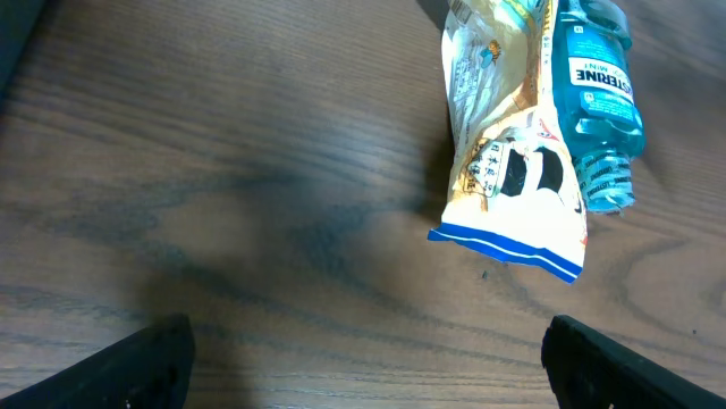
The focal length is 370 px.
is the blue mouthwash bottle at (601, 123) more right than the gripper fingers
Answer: Yes
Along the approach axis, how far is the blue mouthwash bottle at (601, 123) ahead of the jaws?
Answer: 0.170 m
